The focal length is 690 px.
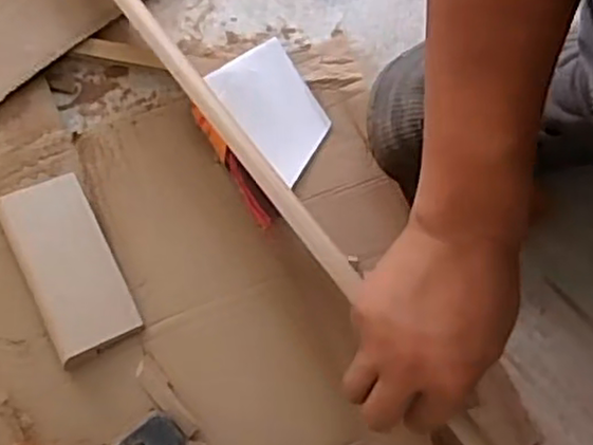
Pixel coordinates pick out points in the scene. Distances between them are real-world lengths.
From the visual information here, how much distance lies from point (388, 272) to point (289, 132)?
19.1cm

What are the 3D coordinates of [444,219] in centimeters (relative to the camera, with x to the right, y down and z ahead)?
(8.1, -0.1, 40.1)

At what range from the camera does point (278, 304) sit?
537mm

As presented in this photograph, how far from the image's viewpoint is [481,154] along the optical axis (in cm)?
38.3

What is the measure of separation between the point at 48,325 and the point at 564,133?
393 mm

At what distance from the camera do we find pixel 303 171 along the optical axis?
566 mm

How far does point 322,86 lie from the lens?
58.2 cm

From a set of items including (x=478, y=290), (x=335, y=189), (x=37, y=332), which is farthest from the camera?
(x=335, y=189)

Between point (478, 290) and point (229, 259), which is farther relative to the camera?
point (229, 259)

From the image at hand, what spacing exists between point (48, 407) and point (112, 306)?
0.09 metres

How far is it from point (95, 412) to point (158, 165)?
0.659 feet

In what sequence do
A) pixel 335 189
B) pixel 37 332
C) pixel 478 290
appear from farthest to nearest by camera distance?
pixel 335 189
pixel 37 332
pixel 478 290

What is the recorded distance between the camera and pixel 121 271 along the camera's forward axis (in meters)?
0.53

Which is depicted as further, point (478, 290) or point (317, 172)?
point (317, 172)

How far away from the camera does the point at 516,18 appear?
0.37m

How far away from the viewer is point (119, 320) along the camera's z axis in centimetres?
51.4

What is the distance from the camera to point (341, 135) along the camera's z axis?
1.887 ft

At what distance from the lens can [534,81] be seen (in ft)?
1.23

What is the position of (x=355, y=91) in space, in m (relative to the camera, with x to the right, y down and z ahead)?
(0.045, -0.105, 0.578)

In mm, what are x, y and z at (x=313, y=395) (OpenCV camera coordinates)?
(11, 130, 519)

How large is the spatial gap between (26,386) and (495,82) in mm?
383

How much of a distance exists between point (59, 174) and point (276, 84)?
19.1cm

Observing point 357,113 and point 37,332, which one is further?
point 357,113
